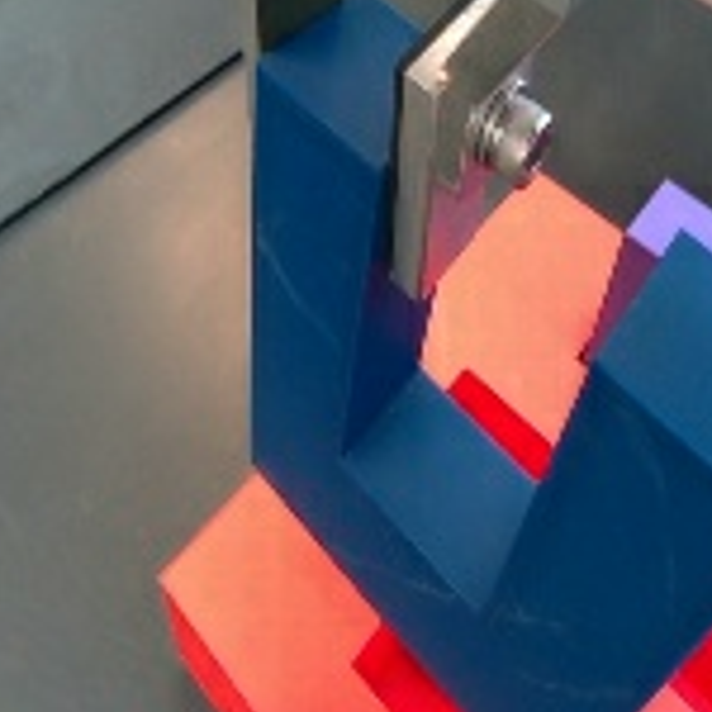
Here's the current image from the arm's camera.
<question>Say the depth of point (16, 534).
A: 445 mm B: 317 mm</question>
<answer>B</answer>
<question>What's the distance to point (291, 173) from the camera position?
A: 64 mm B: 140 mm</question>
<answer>B</answer>
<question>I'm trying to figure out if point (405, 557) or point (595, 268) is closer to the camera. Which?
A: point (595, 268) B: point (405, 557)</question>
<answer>B</answer>
